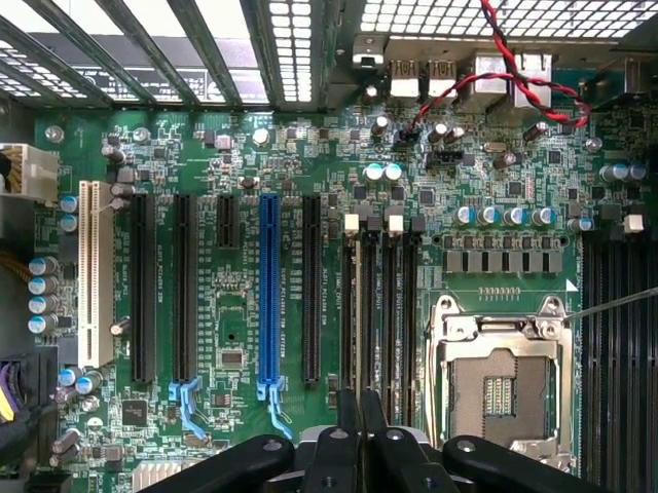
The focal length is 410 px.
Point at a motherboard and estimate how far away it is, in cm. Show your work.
Location: (241, 266)
Edges: (31, 302), (581, 291)
Span in the image = √((581 − 31)² + (302 − 291)²) = 550 px
Real span ≈ 27.2 cm
Distance from the camera = focal length × real span ÷ span in the image = 410 × 27.2 ÷ 550 = 20.3 cm
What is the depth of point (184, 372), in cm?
19.4
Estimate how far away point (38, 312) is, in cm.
18.9
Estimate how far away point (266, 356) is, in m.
0.195
